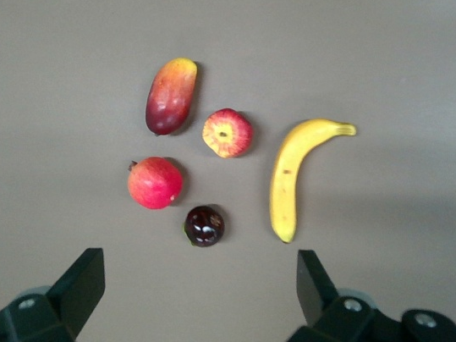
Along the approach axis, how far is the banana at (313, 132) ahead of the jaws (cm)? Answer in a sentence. The forward distance from the fingertips along the tool axis to the banana at (313, 132) is 29.3 cm.
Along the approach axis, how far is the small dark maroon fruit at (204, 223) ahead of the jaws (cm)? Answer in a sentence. The forward distance from the fingertips along the tool axis to the small dark maroon fruit at (204, 223) is 30.2 cm.
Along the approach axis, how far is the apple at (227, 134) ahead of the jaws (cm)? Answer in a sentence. The forward distance from the fingertips along the tool axis to the apple at (227, 134) is 28.6 cm.
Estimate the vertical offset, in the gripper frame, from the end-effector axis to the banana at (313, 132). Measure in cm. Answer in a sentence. From the hand camera's perspective, the banana at (313, 132) is offset from the gripper centerline by 5.1 cm up.
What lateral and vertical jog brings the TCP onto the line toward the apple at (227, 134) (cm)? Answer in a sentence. To line the gripper up with the apple at (227, 134), it should move 1.8 cm right and 4.9 cm up.
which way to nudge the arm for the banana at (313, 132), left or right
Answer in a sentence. To grasp the banana at (313, 132), the jaws have to slide right.
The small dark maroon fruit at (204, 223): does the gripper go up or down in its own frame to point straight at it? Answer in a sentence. In the tool frame, pointing straight at the small dark maroon fruit at (204, 223) requires the gripper to move down.
